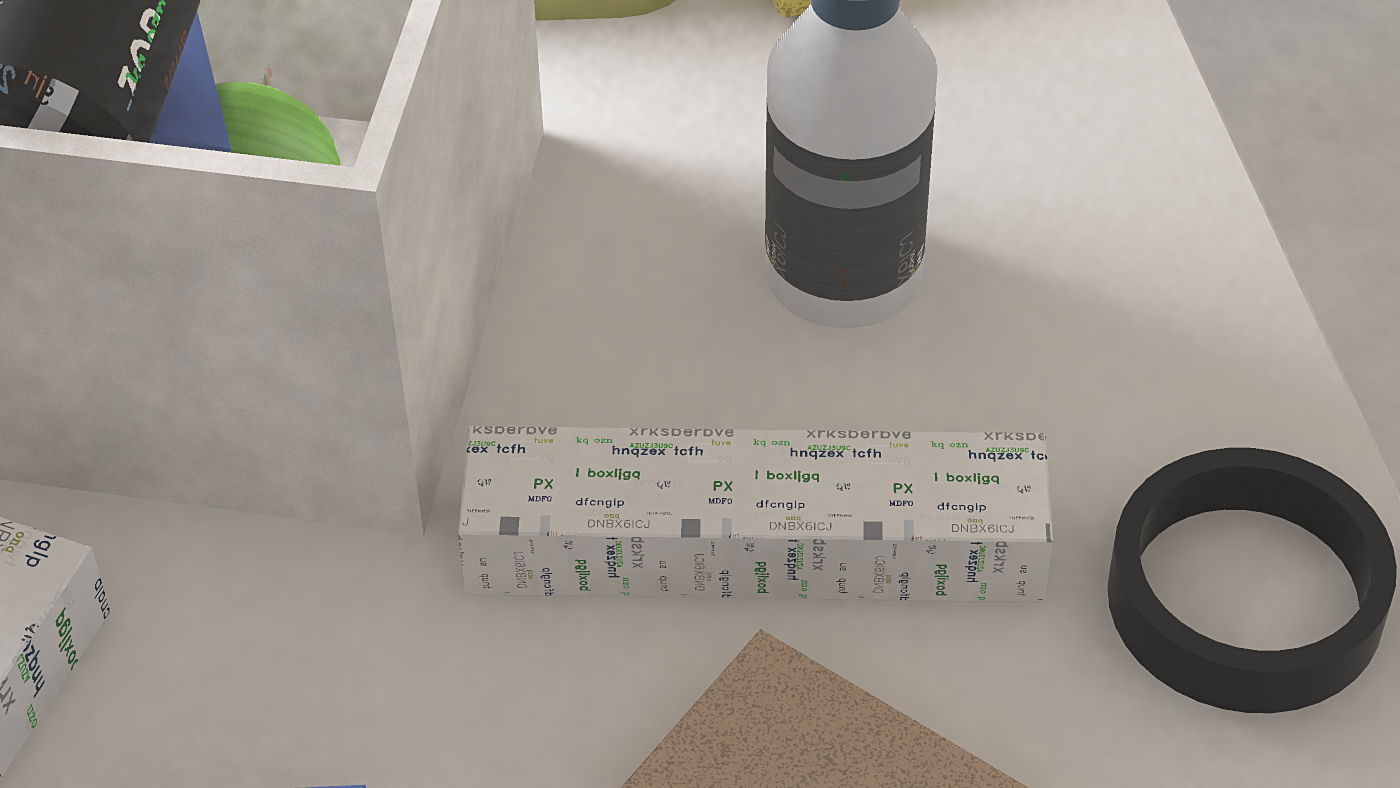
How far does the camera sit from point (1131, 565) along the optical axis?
36.96 inches

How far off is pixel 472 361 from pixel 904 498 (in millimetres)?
177

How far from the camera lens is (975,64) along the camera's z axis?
1.128 meters

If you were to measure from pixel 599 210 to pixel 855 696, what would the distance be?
256 mm

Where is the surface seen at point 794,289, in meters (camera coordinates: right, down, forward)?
(0.034, -0.038, 1.033)

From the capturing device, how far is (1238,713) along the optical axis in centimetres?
93.0

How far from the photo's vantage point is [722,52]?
1.134m

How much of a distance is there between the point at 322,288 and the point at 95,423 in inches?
4.81

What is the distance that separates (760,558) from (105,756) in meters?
0.223

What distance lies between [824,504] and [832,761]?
0.312ft

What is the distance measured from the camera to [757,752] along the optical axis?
89.1 cm

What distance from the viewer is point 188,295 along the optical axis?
0.902m

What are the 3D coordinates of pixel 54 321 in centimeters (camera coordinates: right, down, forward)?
(-21.0, -2.4, 92.4)

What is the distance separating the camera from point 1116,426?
1.008 meters

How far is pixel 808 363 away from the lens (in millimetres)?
1028

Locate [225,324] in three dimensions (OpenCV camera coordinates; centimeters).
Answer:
(-15.2, -2.2, 91.0)

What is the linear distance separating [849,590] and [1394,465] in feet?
3.468

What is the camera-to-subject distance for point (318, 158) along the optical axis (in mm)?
978
